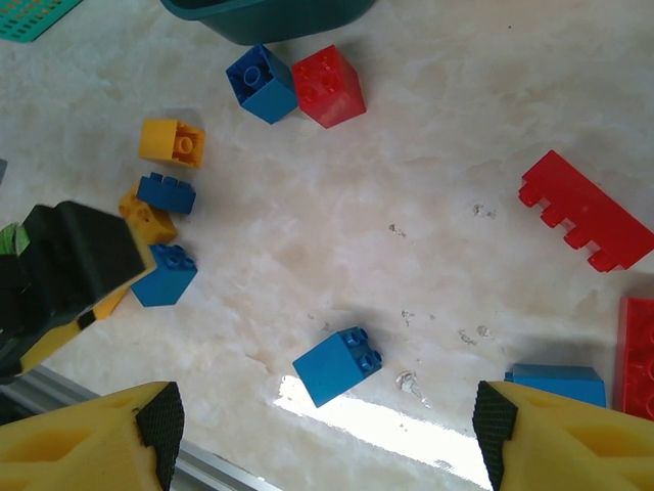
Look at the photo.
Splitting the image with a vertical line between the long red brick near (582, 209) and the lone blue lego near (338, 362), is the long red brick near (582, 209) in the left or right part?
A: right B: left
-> A
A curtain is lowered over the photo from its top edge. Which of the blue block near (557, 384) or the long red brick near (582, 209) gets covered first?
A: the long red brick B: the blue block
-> A
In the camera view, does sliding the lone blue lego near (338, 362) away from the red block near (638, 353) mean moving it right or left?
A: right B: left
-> B
